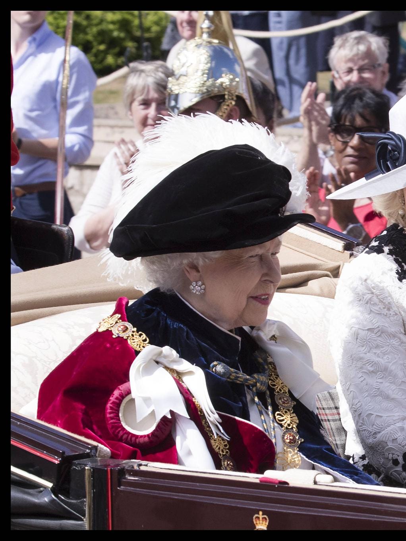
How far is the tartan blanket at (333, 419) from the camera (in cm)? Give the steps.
Endpoints: (326, 391), (341, 456)
Physical size ≈ 17.5 cm
Size in the image = √((341 − 326)² + (456 − 391)²) = 67 px
Focal length ≈ 1970 px
Depth = focal length × physical size ÷ size in the image = 1970 × 17.5 ÷ 67 = 514.6 cm
